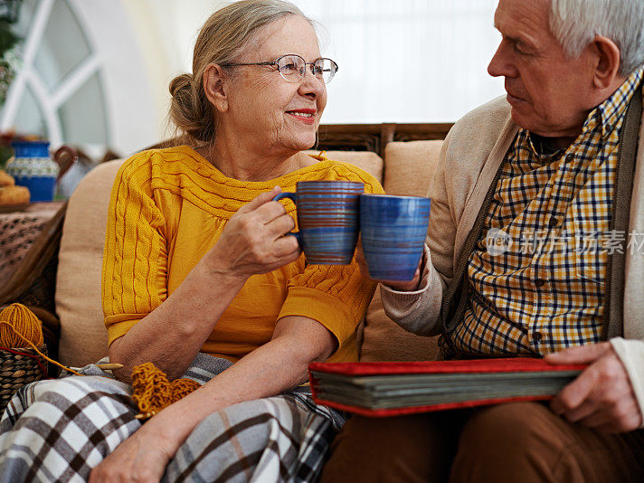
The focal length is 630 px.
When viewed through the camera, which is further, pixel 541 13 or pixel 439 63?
pixel 439 63

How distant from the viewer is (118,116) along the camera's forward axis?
16.6ft

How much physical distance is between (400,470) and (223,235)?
0.46 metres

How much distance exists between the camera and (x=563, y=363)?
0.87m

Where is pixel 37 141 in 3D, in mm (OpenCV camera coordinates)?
(-996, -350, 2207)

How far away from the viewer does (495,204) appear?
4.01 feet

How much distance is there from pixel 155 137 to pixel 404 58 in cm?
212

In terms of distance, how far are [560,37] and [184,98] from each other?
83 cm

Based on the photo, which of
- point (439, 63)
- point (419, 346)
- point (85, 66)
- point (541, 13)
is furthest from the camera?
point (85, 66)

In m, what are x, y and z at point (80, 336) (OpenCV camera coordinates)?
(-0.63, 0.25, 1.64)

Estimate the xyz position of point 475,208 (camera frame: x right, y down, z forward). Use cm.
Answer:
(30, -6, 122)

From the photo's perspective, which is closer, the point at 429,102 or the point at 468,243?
the point at 468,243

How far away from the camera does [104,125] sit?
5.11 m

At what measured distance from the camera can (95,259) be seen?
5.60ft

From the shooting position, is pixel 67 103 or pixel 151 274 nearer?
pixel 151 274

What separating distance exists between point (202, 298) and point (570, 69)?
2.41 feet

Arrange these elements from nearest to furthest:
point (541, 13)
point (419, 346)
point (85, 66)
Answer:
point (541, 13)
point (419, 346)
point (85, 66)

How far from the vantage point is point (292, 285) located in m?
1.24

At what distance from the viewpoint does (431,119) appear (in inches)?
161

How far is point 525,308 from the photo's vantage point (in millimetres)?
1107

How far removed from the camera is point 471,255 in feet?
4.03

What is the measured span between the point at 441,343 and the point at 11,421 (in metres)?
0.83

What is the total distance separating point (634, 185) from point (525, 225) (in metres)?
0.19
